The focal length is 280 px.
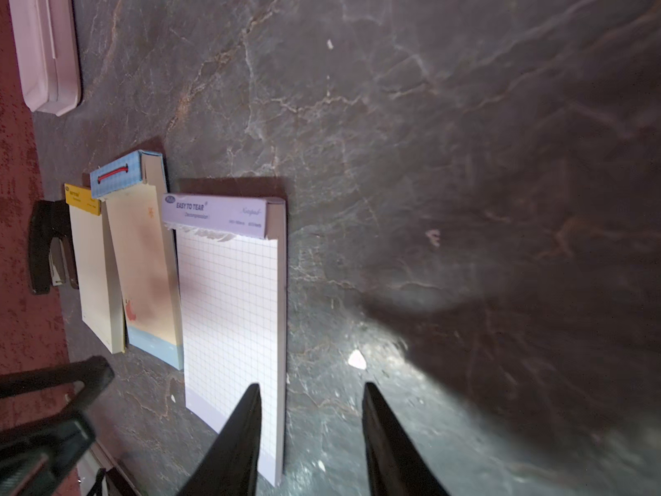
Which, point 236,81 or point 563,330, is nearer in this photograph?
point 563,330

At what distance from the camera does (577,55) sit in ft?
0.246

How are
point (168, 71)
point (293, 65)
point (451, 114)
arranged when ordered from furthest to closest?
point (168, 71)
point (293, 65)
point (451, 114)

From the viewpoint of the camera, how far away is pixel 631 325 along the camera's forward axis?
3.06 inches

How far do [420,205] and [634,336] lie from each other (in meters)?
0.061

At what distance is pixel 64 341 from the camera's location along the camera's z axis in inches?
17.81

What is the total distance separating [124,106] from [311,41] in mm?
183

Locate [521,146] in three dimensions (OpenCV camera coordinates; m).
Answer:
(0.054, -0.027, 0.083)

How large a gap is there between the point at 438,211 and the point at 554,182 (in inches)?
1.17

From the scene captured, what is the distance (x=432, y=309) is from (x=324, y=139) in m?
0.075

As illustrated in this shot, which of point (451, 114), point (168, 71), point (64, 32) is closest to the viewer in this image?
point (451, 114)

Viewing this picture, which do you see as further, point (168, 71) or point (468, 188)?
point (168, 71)

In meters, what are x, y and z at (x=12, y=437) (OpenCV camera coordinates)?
(-0.118, 0.065, 0.094)

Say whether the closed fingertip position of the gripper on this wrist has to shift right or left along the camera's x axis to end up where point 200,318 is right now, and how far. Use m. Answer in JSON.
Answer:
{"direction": "left", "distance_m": 0.077}

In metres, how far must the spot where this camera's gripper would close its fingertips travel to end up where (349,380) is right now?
0.035

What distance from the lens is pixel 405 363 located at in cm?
11.2

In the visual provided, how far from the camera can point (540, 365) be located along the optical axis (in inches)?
3.50

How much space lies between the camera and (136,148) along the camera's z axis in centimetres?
20.3

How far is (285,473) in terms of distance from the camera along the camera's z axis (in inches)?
6.32

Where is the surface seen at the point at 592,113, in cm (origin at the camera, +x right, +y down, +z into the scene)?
(6.5, -3.2, 7.5)

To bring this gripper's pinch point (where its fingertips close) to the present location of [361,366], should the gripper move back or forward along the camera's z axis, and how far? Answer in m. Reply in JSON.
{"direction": "forward", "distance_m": 0.027}

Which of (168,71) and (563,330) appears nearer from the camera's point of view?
(563,330)

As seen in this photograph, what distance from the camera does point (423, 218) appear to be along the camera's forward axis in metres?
0.100

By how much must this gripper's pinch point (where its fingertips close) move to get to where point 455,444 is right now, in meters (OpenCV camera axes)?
(0.052, 0.017, 0.010)

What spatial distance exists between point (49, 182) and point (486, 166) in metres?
0.511

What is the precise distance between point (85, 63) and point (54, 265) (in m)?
0.215

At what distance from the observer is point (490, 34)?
0.083m
